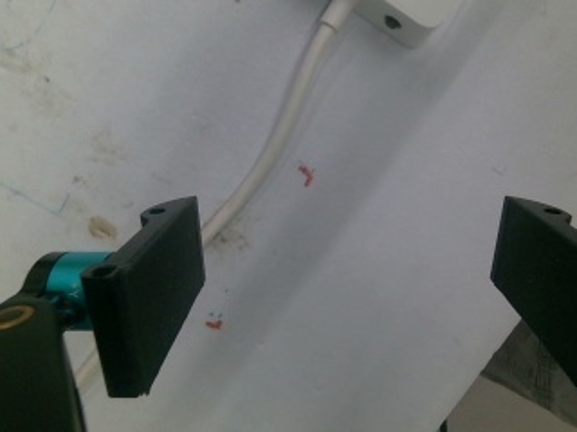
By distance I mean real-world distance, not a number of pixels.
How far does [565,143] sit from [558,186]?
23 mm

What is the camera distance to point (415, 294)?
21.3 centimetres

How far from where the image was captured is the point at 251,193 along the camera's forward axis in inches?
8.20

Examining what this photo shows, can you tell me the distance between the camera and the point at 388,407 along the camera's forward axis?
0.733 feet

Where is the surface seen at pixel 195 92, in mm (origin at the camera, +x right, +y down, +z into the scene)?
(-47, -63, 204)

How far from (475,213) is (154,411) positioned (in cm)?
21.4

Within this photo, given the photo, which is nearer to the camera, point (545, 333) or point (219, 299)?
point (545, 333)

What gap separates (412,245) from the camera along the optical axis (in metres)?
0.21

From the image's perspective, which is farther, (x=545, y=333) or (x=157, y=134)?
(x=157, y=134)

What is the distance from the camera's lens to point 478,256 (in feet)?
0.68

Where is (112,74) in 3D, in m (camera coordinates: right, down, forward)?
(-0.089, -0.072, 0.205)

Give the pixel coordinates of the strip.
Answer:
[399,15]

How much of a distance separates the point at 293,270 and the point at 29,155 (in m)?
0.15

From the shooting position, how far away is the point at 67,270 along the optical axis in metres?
0.08

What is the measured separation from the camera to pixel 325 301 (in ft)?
0.71

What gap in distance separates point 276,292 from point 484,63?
0.533 ft

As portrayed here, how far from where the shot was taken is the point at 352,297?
215mm

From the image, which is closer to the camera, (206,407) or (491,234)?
(491,234)
